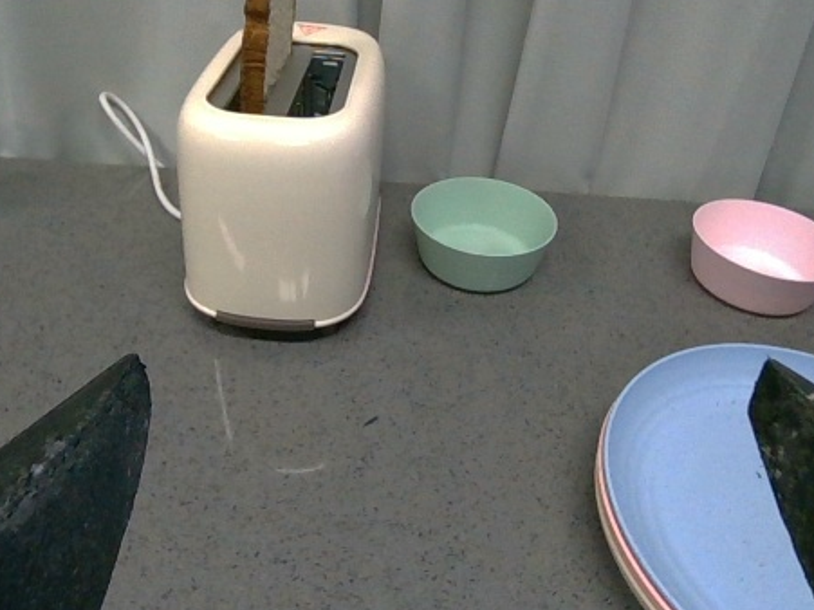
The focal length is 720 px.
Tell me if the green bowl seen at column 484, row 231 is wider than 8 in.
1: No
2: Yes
1: No
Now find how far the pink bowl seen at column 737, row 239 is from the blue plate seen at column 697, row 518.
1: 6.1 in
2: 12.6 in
2: 12.6 in
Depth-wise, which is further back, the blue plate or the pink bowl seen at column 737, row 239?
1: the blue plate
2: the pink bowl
2: the pink bowl
